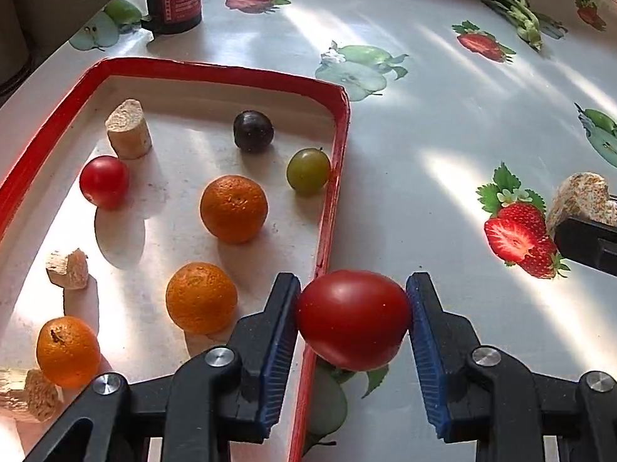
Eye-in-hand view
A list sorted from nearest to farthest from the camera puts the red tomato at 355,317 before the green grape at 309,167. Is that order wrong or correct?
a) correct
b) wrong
a)
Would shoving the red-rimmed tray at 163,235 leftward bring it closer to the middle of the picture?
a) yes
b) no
b)
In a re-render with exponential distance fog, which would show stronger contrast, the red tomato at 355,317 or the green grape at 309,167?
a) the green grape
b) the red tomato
b)
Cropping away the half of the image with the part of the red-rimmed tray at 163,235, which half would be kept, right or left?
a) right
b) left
a)
